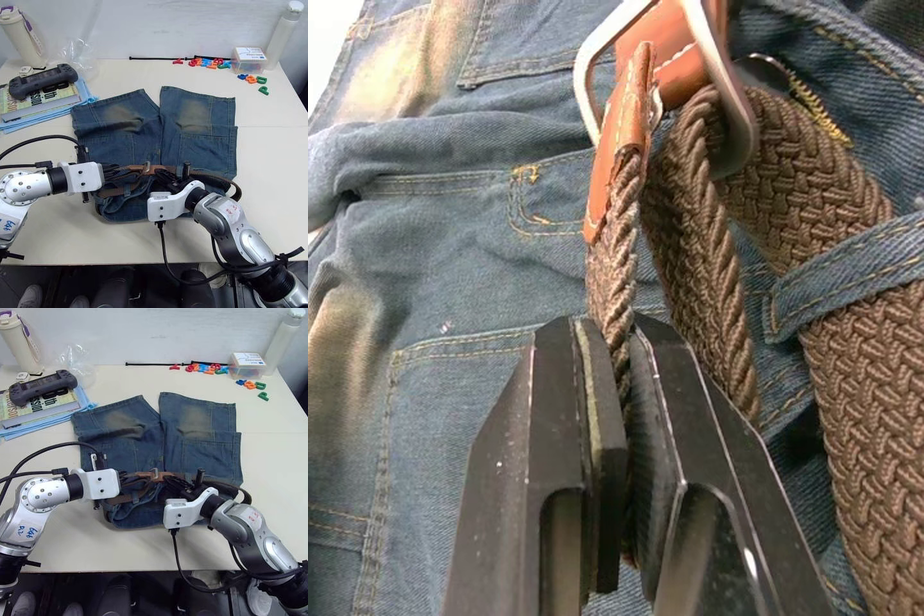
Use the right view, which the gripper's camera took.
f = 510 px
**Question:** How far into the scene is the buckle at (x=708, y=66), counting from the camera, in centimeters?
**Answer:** approximately 10.1 centimeters

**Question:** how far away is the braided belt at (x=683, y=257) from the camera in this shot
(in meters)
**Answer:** approximately 0.102 meters

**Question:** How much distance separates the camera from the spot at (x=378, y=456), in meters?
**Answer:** approximately 0.213 meters

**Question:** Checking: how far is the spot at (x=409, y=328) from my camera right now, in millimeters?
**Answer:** approximately 232 millimeters

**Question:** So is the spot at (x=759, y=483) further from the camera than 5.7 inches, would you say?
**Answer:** no

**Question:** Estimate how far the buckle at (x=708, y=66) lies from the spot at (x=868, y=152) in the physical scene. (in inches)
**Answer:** approximately 1.9 inches

